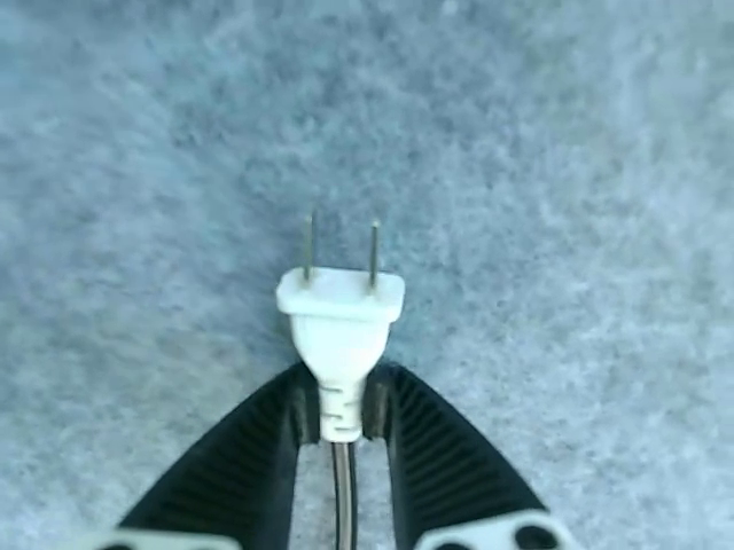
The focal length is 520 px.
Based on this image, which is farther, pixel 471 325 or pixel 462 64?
pixel 471 325

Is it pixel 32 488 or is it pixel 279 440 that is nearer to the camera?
pixel 279 440

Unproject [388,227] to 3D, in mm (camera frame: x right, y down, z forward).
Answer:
(2, -9, 101)

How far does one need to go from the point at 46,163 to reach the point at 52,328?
0.124 ft

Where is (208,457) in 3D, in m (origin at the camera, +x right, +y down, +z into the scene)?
(-0.030, 0.032, 0.090)

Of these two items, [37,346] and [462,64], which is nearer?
[462,64]

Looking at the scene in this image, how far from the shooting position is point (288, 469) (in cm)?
9.5

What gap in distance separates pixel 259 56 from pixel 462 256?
52mm

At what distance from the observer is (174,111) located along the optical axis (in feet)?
0.31

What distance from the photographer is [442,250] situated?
102mm

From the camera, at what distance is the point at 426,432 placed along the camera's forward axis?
0.316ft

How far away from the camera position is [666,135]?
91mm

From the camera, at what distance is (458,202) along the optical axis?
0.321 ft

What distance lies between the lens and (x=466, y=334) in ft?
0.36

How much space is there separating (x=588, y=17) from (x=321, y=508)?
12.3 centimetres

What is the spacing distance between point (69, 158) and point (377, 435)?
82 mm

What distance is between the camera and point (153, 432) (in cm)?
12.6
